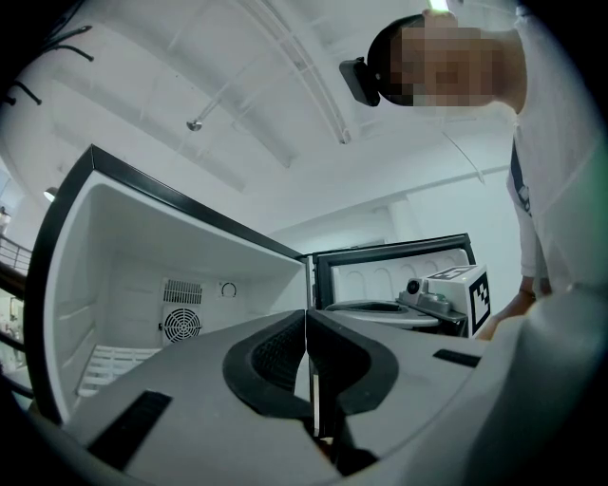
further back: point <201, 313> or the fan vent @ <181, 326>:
Point <201, 313>
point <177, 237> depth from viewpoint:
172mm
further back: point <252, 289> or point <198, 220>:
Point <252, 289>
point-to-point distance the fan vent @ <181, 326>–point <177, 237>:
249mm
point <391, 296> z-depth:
338mm
